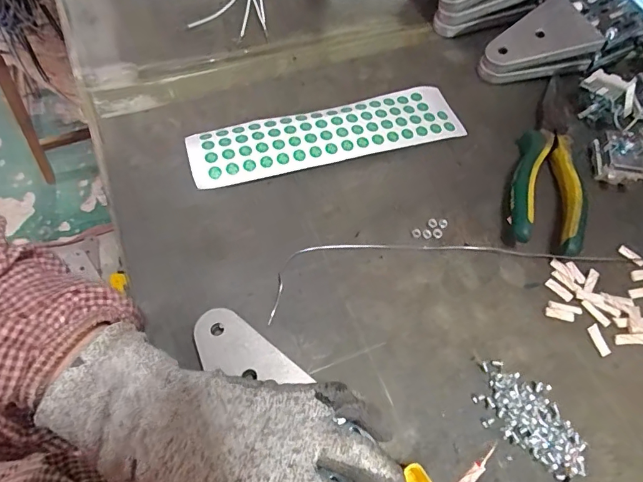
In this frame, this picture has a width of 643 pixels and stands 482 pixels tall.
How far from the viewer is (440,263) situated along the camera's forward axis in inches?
12.58

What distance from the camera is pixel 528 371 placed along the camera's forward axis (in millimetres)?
288

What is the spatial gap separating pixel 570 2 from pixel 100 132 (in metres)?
0.421

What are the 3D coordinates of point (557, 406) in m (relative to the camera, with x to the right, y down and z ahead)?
(0.149, 0.104, 0.278)

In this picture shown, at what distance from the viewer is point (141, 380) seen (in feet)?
0.733

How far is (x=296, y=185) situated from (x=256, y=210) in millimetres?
36

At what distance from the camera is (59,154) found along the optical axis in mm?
1287

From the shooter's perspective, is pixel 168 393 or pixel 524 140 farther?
pixel 524 140

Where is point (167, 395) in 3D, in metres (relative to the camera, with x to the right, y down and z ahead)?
(-0.077, 0.078, 0.222)

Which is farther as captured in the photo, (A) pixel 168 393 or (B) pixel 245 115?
(B) pixel 245 115

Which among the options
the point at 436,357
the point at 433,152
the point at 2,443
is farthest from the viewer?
the point at 433,152

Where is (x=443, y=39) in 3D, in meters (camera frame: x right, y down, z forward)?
(0.119, -0.197, 0.431)

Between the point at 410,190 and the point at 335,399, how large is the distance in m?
0.177

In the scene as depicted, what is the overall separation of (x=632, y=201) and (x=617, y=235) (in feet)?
0.132

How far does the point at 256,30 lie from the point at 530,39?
0.801 feet

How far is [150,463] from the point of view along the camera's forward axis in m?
0.203

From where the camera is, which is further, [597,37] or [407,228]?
[597,37]

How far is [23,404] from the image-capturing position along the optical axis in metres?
0.218

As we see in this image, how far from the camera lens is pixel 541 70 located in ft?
1.303

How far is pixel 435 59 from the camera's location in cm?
42.0

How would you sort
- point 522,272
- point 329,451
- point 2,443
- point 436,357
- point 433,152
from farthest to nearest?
point 433,152, point 522,272, point 436,357, point 2,443, point 329,451

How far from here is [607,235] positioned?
337 millimetres

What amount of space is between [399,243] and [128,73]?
0.267m
